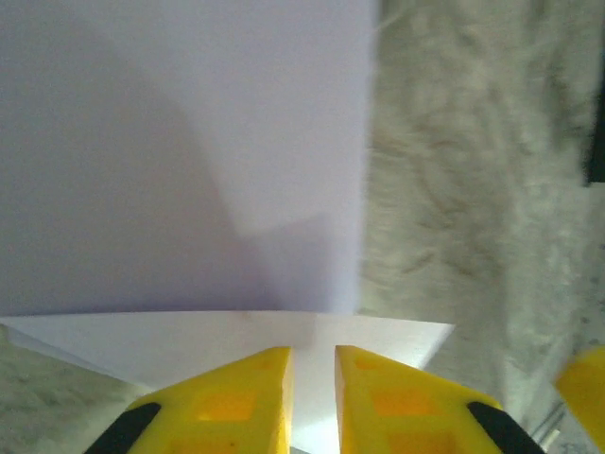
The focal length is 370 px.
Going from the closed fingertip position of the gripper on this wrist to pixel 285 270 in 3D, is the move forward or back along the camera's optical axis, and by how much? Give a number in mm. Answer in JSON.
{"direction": "forward", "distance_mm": 22}

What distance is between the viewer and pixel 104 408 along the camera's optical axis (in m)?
0.085

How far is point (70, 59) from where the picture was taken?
0.223 feet

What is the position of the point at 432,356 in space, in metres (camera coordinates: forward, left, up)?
(0.201, -0.068, -0.070)

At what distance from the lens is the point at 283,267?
0.375ft

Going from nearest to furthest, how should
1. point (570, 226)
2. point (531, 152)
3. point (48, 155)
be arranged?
point (48, 155), point (531, 152), point (570, 226)

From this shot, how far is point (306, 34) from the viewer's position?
10.3 centimetres

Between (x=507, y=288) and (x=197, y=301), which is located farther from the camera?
(x=507, y=288)

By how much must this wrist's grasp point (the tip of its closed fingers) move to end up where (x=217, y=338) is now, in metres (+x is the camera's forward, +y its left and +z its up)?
(0.009, 0.026, 0.005)

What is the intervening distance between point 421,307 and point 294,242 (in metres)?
0.095

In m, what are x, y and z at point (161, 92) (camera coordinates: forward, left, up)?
(0.080, 0.032, 0.029)

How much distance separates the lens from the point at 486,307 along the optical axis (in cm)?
24.2

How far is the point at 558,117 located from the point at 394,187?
20.1cm

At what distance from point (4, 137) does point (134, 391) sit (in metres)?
0.062

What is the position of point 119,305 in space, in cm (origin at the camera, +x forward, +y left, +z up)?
(8.3, 4.2, -1.7)

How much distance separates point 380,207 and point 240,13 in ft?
0.269

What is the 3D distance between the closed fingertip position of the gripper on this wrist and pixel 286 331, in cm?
2.1

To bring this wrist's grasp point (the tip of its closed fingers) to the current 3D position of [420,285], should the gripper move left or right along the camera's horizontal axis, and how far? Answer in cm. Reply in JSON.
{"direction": "right", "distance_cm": 5.2}

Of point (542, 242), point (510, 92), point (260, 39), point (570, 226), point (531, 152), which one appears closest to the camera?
point (260, 39)

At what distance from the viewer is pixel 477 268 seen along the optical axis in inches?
8.62

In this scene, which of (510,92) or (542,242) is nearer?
(510,92)

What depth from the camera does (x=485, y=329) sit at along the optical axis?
0.818 feet

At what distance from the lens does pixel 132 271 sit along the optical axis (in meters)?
0.084

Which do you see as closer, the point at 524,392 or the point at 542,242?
the point at 542,242

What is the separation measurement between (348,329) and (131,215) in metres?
0.068

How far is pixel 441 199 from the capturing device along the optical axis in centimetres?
17.3

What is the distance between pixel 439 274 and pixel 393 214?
58 millimetres
